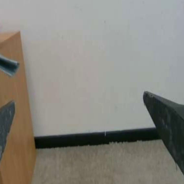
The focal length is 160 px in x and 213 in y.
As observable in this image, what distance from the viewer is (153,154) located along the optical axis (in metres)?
0.817

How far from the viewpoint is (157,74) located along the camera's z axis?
78.9cm

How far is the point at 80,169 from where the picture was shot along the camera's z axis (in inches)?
28.51

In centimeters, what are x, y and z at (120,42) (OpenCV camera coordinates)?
(12.1, -16.0, 71.0)

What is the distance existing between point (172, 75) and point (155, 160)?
1.000 feet

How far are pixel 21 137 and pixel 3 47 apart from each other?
0.819 feet

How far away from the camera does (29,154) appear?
25.35 inches

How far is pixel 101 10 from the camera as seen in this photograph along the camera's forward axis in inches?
25.78

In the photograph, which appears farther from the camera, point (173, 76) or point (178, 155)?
point (173, 76)

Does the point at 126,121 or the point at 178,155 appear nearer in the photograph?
the point at 178,155

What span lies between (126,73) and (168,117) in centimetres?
66.7

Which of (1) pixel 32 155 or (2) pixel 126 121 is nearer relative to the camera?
(1) pixel 32 155

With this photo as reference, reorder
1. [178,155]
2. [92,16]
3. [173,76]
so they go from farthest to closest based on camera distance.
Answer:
[173,76] > [92,16] > [178,155]

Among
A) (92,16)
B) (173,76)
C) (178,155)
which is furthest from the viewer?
(173,76)

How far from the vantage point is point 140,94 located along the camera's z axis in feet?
2.642

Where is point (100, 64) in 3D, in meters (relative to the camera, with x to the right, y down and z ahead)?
(0.036, -0.091, 0.727)

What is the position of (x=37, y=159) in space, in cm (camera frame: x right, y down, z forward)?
(-26.3, 24.5, 74.5)

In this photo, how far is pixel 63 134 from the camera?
81.2cm

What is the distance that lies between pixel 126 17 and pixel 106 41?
0.108m

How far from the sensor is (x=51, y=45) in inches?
26.02

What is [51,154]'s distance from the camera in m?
0.780

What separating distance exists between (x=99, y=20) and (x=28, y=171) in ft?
1.768

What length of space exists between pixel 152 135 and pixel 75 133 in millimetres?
400
